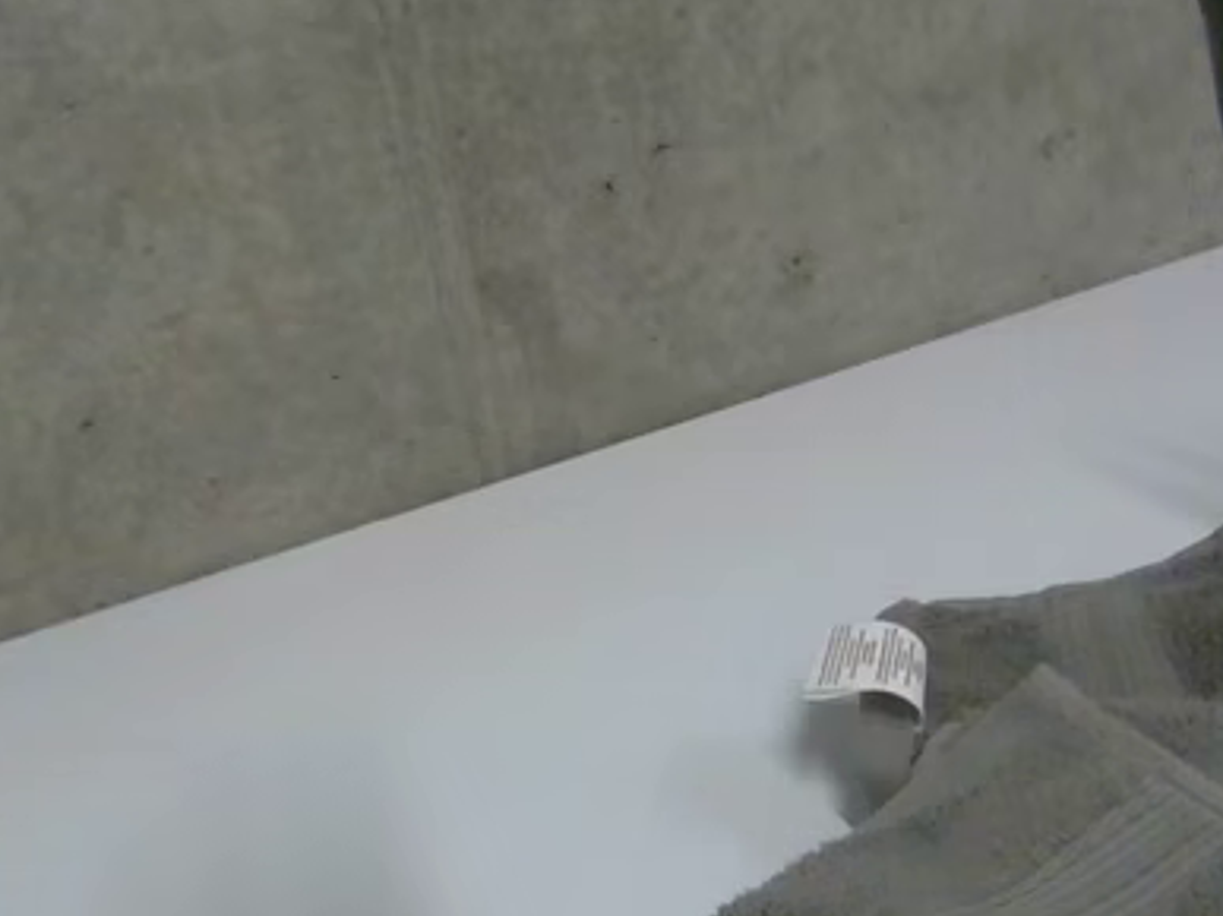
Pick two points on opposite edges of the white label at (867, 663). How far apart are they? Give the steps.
Physical span ≈ 3.6 cm
Endpoints: (820, 657), (923, 671)
Span in the image = √((923 − 820)² + (671 − 657)²) = 104 px
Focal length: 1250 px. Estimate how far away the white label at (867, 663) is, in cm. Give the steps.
Depth = focal length × physical span / span in the image = 1250 × 3.6 / 104 = 43.3 cm
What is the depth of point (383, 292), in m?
0.690
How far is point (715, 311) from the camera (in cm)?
76.4
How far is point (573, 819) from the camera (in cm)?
43.3
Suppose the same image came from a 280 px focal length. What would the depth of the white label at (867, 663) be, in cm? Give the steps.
Depth = focal length × physical span / span in the image = 280 × 3.6 / 104 = 9.7 cm
